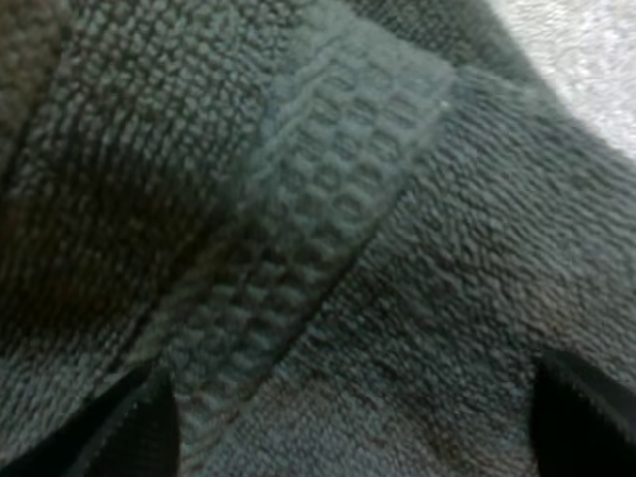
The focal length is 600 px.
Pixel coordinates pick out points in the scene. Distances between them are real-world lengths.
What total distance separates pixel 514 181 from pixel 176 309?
7.1 cm

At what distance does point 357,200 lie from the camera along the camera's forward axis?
0.115m

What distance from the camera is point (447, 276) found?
0.116 m

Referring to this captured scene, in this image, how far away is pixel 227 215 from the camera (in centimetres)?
11.5

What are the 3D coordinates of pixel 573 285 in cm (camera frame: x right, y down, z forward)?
(4.8, 0.7, 12.1)

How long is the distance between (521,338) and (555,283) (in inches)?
0.50

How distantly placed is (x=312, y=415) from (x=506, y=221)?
0.184ft

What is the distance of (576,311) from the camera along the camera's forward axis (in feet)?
0.399

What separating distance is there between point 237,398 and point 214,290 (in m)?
0.022

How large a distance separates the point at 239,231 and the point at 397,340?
0.038m

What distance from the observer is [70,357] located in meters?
0.122

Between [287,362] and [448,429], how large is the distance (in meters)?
0.036

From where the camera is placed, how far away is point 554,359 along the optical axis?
0.092m

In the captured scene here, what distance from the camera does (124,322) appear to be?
0.396 ft

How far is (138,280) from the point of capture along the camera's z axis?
118mm

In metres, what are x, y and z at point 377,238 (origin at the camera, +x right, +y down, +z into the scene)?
(0.009, -0.002, 0.116)

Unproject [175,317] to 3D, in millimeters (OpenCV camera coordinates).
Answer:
(-31, 13, 119)

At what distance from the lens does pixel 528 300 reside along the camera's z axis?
4.67 inches
